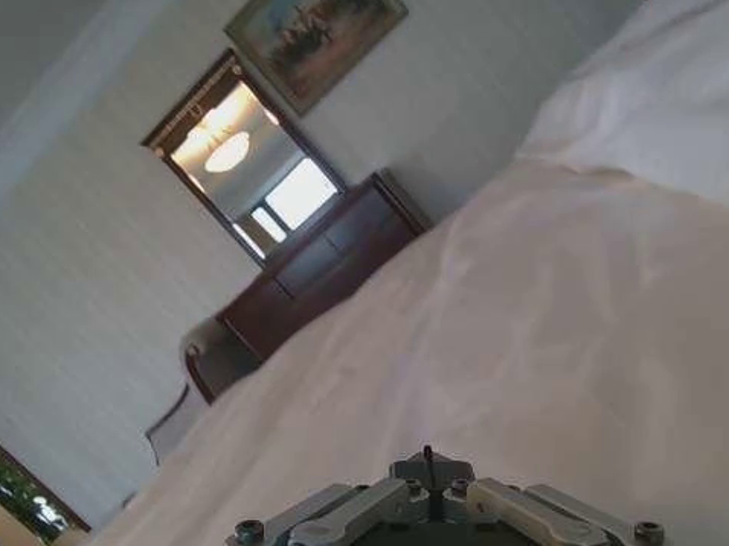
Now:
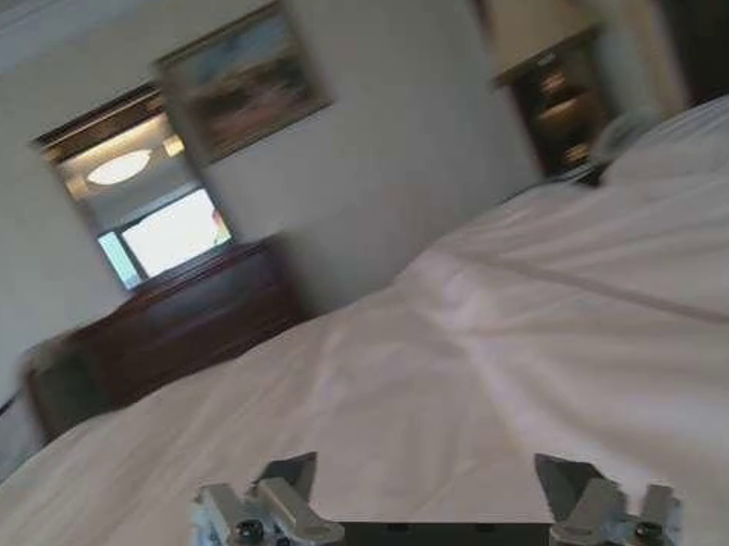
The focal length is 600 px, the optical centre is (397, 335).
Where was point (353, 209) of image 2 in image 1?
[455, 122]
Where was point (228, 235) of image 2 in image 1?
[337, 185]
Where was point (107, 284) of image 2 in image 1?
[244, 261]
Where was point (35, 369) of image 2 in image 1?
[194, 355]
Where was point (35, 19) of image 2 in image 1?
[112, 24]
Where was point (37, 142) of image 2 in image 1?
[144, 143]
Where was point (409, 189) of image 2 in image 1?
[510, 82]
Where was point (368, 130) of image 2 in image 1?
[451, 30]
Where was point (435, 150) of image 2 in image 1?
[530, 29]
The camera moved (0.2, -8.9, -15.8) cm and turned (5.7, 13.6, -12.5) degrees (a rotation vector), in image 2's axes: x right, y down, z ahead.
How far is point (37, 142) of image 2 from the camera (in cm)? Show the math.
In image 1: (144, 143)
Lens distortion: small
Without the rotation = (144, 143) rotated by (-5.7, -13.6, 12.5) degrees = (17, 115)
Parallax in y = 115 − 142 = -27 px
Pixels from centre = 115 − 335 = -220 px
Depth = (focal length × move down − pixels from centre × move ahead) / parallax = (600 × (-8.9) − (-220) × (-15.8)) / (-27) = (-5340 − 3476) / (-27) = -8816 / (-27) = 326.5 cm
